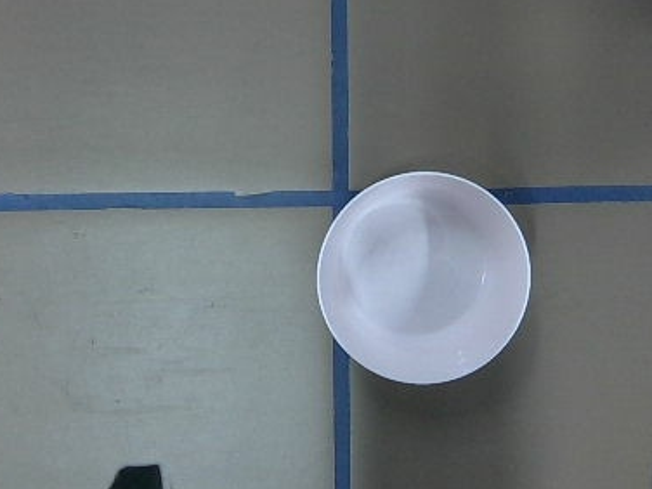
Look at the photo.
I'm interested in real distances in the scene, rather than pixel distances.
line length the point at [26, 42] to the point at [477, 4]: 0.267 m
the point at [477, 4] camera distance: 0.468 m
estimated depth of the point at [623, 474]: 0.507 m
the point at [557, 470] depth value: 0.507 m
the point at [26, 42] depth value: 0.471 m
